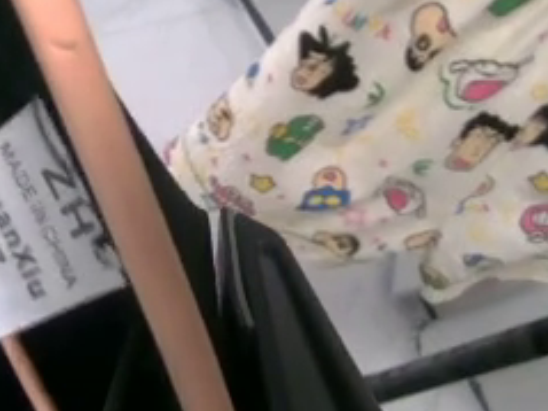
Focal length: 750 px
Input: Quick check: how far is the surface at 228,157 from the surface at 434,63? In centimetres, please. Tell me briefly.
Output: The surface at 434,63 lies at a distance from the surface at 228,157 of about 19.5 cm.
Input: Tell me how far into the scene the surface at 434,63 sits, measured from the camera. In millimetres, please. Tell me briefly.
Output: Seen from the camera, the surface at 434,63 lies at a depth of 537 mm.
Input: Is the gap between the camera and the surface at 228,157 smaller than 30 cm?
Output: no
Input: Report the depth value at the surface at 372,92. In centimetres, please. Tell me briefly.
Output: The surface at 372,92 sits 56.8 cm from the camera.
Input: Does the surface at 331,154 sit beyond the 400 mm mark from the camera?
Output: yes
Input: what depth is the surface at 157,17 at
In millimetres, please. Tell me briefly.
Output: The surface at 157,17 sits 1580 mm from the camera.
